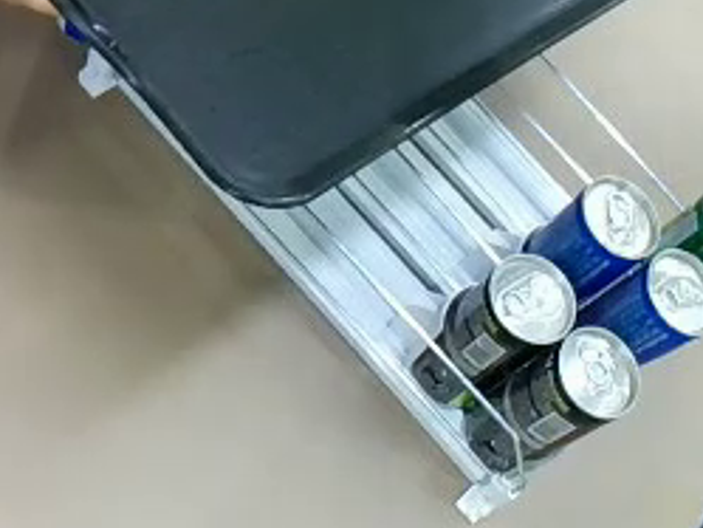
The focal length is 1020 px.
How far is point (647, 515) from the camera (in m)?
0.657
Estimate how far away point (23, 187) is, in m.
0.606
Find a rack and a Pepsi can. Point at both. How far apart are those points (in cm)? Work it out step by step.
Rack: pixel (416, 224), depth ≈ 67.1 cm
Pepsi can: pixel (605, 230), depth ≈ 54.1 cm
Offset in the image plane ≈ 9.1 cm
Depth offset = 67.1 - 54.1 = 13.0 cm
Straight-line distance = √(offset in the image plane² + depth offset²) = √(9.1² + 13.0²) = 15.9 cm
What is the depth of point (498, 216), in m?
0.694
